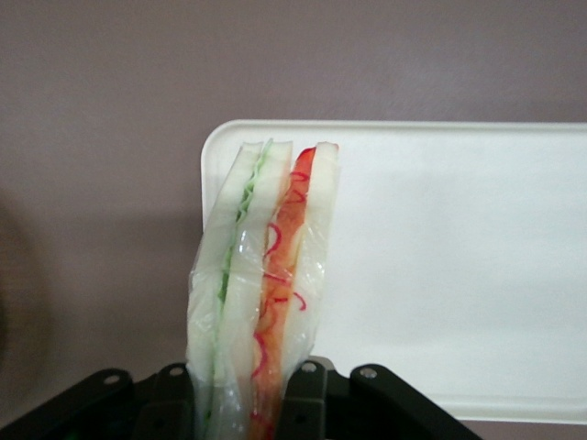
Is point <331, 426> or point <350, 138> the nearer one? point <331, 426>
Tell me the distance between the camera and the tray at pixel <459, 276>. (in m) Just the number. 0.316
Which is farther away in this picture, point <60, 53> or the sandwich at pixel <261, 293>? point <60, 53>
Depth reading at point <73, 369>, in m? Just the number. 0.352
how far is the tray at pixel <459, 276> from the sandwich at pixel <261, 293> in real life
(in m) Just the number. 0.246
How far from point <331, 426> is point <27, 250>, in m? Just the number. 0.360
